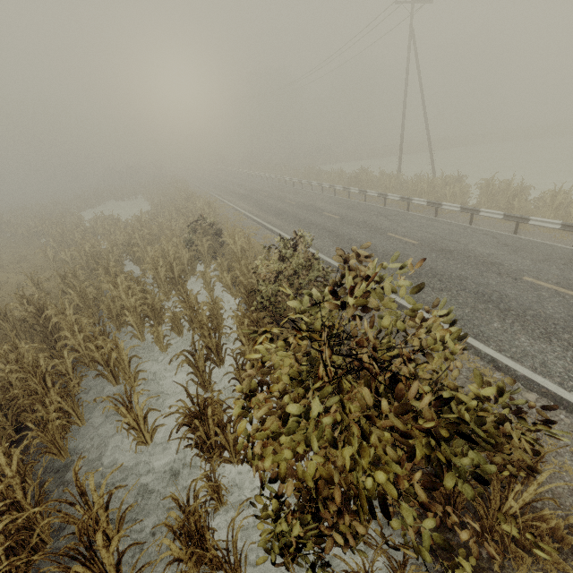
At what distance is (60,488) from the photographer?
5.29 metres

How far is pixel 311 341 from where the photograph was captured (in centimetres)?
306

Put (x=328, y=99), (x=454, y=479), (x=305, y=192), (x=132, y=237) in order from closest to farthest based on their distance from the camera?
(x=454, y=479), (x=132, y=237), (x=305, y=192), (x=328, y=99)

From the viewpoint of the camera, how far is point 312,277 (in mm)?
7762

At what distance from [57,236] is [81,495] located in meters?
18.6

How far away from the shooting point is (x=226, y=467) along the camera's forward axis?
17.6 ft

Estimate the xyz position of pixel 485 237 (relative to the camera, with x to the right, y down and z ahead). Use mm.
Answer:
(8279, -2028, 11906)

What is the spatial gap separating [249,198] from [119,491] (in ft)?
79.0

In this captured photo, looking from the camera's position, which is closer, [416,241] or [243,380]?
[243,380]

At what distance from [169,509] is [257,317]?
12.8 ft

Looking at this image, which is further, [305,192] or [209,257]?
[305,192]

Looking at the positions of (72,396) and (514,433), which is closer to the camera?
(514,433)

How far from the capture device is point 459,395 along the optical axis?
277cm

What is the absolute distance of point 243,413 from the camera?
3678 millimetres

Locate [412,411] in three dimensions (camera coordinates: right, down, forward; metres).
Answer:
(1.11, 1.10, 2.52)

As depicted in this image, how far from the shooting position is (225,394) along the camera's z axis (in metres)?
6.94

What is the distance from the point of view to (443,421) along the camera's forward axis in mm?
2838

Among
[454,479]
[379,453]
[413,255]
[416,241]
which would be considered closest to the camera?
[379,453]
